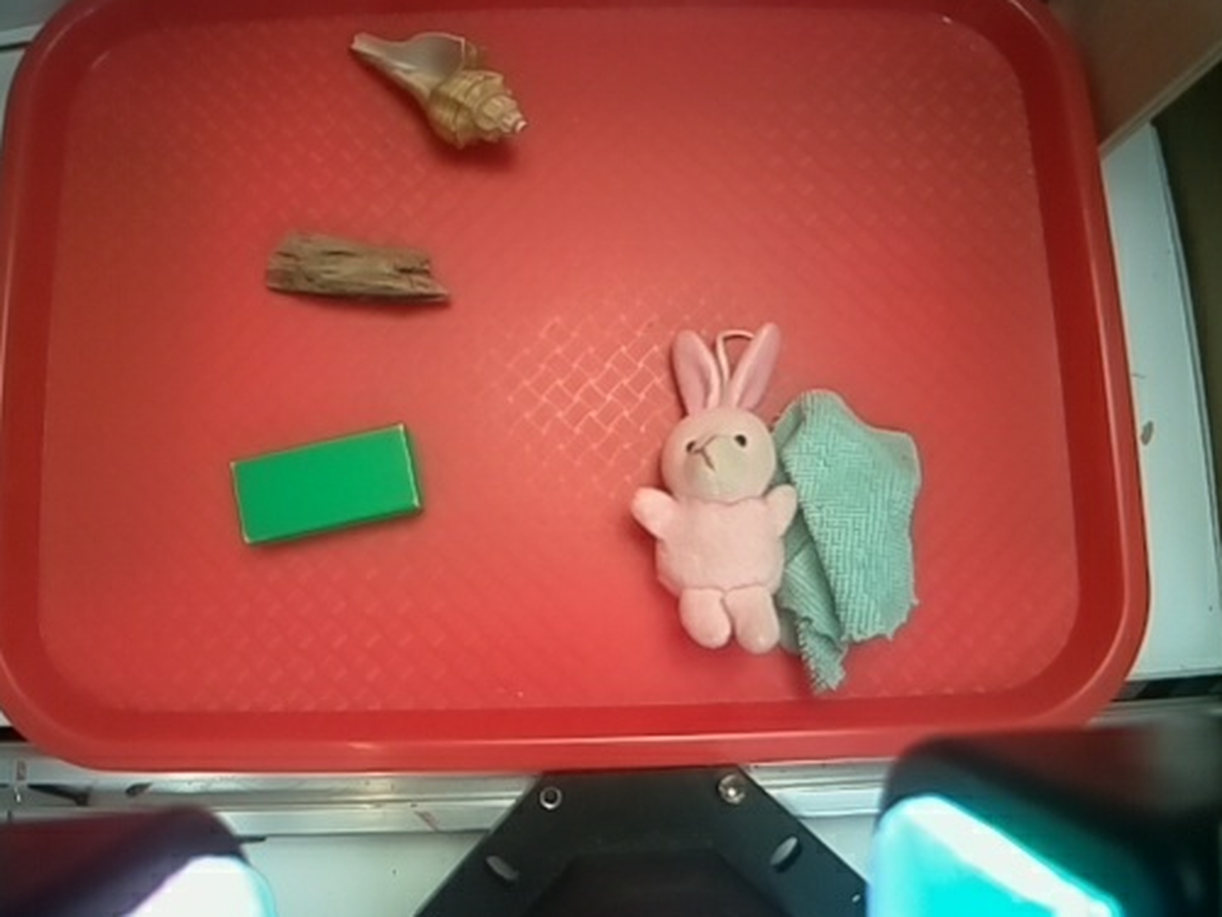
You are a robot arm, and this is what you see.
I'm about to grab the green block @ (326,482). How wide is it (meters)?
0.030

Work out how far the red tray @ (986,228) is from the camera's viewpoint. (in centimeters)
29.5

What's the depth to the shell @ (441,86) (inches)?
10.7

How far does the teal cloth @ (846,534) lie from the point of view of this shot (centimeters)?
25.1

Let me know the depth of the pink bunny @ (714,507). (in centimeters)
25.1

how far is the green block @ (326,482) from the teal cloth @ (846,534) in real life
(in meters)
0.171

